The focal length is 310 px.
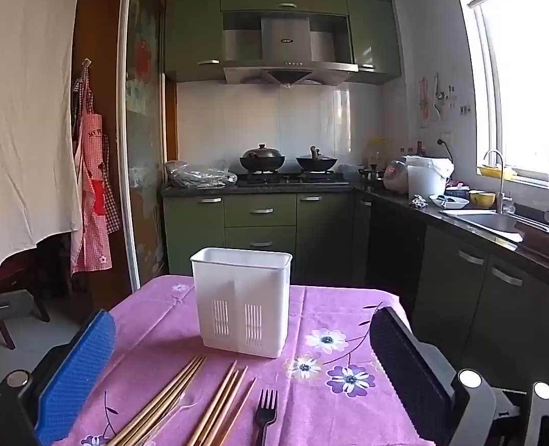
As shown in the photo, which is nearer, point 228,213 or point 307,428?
point 307,428

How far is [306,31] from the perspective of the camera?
1.985 m

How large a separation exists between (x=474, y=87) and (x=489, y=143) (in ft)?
1.066

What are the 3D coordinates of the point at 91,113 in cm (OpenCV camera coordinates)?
(-85.8, -52.9, 123.9)

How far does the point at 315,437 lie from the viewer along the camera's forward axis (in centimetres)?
30.0

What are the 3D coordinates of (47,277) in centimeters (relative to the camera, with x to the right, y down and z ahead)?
(-173.9, 42.3, 192.7)

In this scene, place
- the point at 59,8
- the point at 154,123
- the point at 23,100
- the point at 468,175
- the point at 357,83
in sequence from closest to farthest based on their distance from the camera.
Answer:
1. the point at 23,100
2. the point at 59,8
3. the point at 468,175
4. the point at 154,123
5. the point at 357,83

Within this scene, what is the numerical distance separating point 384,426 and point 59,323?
2.028 meters

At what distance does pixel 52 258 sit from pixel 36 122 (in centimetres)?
138.1

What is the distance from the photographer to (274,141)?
7.937ft

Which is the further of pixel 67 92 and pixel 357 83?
pixel 357 83

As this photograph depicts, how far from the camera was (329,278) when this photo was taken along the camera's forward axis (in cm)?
217.0

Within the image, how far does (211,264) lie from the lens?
0.433m

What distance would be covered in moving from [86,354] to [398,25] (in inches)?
102.53

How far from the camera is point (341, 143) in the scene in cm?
249.3

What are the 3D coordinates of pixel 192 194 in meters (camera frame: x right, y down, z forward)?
(-0.524, -0.186, 1.946)

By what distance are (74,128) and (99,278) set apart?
0.785 m

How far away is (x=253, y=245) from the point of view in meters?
2.056

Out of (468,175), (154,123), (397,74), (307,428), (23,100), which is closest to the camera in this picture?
(307,428)

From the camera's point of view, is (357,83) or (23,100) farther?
(357,83)

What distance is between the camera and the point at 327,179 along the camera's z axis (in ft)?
7.248

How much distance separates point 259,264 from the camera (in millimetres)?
473

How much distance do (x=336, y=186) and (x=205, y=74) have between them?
1250mm
